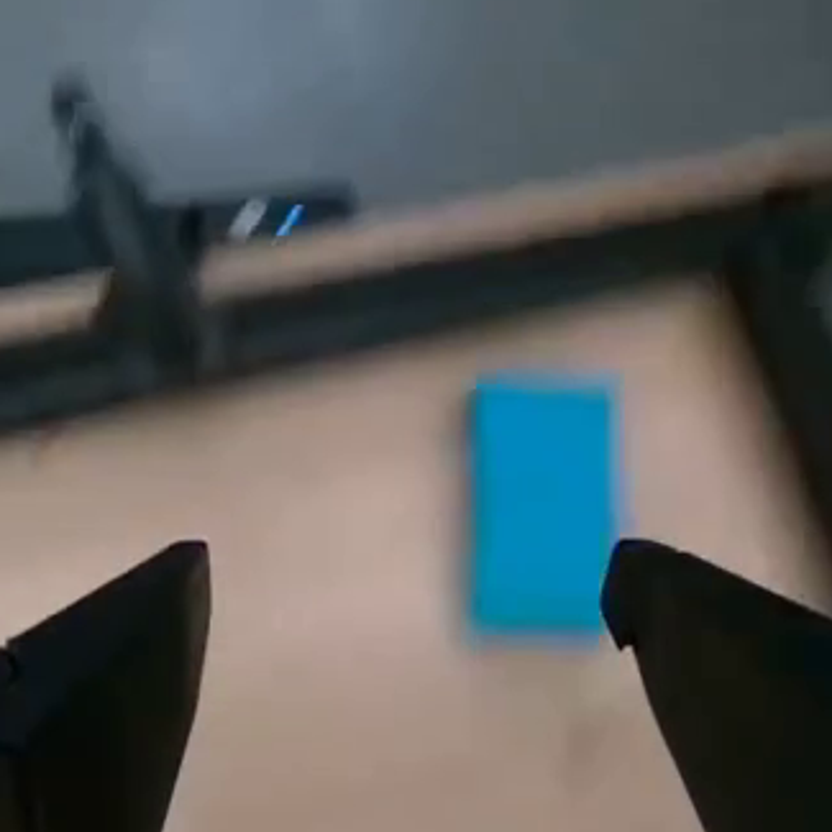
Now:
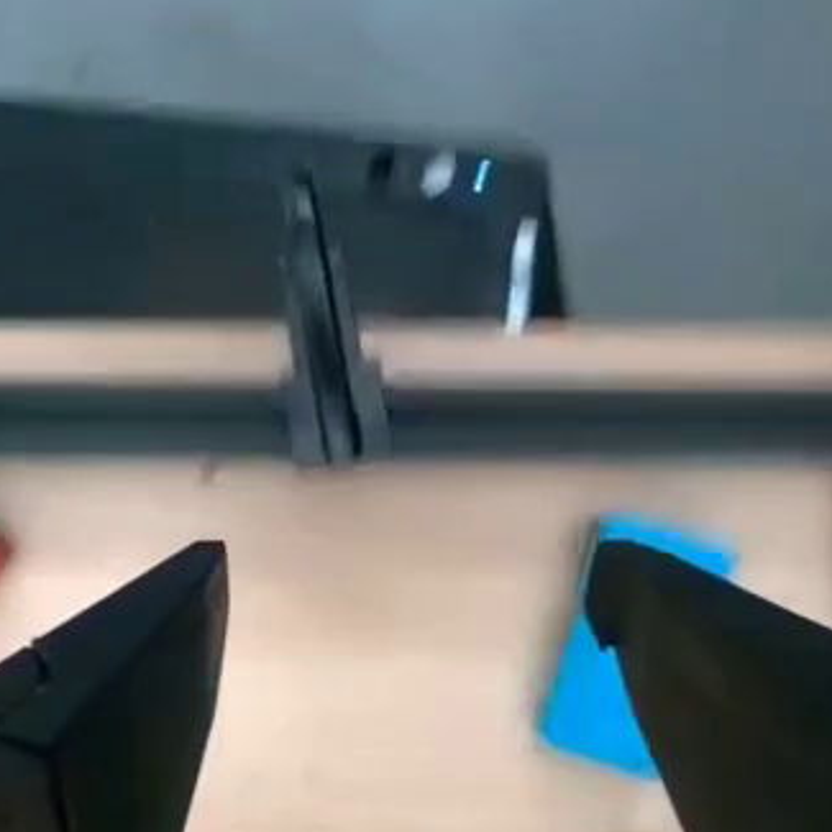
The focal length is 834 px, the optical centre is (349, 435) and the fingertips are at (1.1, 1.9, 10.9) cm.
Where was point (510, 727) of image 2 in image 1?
[440, 614]
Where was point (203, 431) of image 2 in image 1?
[24, 392]
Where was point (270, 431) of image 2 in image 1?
[97, 377]
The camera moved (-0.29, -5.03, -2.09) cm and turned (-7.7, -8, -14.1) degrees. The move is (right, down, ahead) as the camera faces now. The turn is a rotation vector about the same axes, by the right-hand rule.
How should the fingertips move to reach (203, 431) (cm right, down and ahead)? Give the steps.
In image 1: (24, 392)
Lens distortion: small
With the camera's turn undone = (24, 392) rotated by (7.7, 8, 14.1) degrees = (179, 220)
Parallax in y = 220 - 431 = -211 px
Pixels from centre = 220 - 435 = -215 px
Depth = (focal length * move down - pixels from centre * move ahead) / parallax = (834 * (-5.03) - (-215) * (-2.09)) / (-211) = (-4195.02 - 449.35) / (-211) = -4644.37 / (-211) = 22.0 cm
Right of the camera = (x - centre x) * depth / focal length = (203 - 349) * 22.0 / 834 = -3.9 cm
Down from the camera = (y - centre y) * depth / focal length = (431 - 435) * 22.0 / 834 = -0.1 cm
From the fingertips = (right, down, depth) - fingertips = (-3.9, -0.1, 22.0) - (1.1, 1.9, 10.9) = (-5.0, -2.0, 11.1) cm
If I closed now, would that point be between the fingertips? no
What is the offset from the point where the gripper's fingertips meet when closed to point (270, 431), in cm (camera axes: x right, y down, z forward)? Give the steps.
In image 1: (97, 377)
Lens distortion: small
With the camera's turn undone = (97, 377) rotated by (7.7, 8, 14.1) degrees = (249, 221)
Parallax in y = 221 - 431 = -210 px
Pixels from centre = 221 - 435 = -214 px
Depth = (focal length * move down - pixels from centre * move ahead) / parallax = (834 * (-5.03) - (-214) * (-2.09)) / (-210) = (-4195.02 - 447.26) / (-210) = -4642.28 / (-210) = 22.1 cm
Right of the camera = (x - centre x) * depth / focal length = (270 - 349) * 22.1 / 834 = -2.1 cm
Down from the camera = (y - centre y) * depth / focal length = (431 - 435) * 22.1 / 834 = -0.1 cm
From the fingertips = (right, down, depth) - fingertips = (-2.1, -0.1, 22.1) - (1.1, 1.9, 10.9) = (-3.2, -2.0, 11.2) cm
If I closed now, would that point be between the fingertips? no
